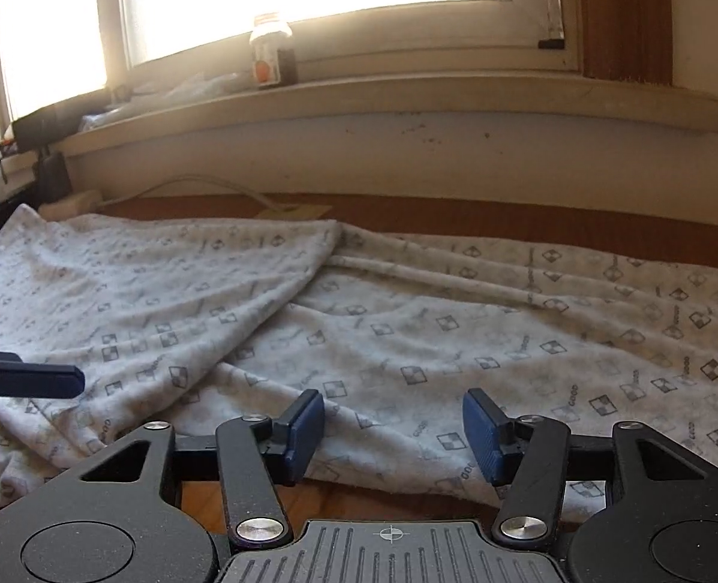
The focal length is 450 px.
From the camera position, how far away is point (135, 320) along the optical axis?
9.72 inches

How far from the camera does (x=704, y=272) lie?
21.8cm

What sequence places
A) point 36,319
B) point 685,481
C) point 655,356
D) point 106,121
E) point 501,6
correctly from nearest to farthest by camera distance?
point 685,481, point 655,356, point 36,319, point 501,6, point 106,121

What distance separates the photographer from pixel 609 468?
7.7 cm

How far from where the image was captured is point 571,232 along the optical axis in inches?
12.05

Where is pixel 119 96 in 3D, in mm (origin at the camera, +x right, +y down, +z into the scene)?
(-385, -306, 593)

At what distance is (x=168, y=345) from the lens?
0.716 ft

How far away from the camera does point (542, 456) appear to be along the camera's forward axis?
7.5cm

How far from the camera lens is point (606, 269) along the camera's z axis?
23.4 centimetres

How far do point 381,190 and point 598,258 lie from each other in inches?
8.72

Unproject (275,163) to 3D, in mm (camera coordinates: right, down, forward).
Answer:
(-87, -131, 446)

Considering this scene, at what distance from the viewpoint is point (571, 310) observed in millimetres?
204

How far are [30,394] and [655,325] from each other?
29.4 centimetres

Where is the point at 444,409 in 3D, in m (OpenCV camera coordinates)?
(0.033, 0.047, 0.172)

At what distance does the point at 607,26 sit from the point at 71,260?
487 millimetres

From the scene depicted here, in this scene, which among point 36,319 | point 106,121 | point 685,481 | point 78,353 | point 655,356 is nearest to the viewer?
point 685,481

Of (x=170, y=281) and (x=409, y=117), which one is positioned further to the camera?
(x=409, y=117)

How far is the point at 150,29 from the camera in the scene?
0.557m

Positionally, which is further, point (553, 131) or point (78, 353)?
point (553, 131)

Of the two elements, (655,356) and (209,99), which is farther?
(209,99)

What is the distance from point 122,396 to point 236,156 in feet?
1.122

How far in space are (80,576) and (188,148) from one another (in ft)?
1.657

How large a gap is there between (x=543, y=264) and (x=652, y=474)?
0.201 metres
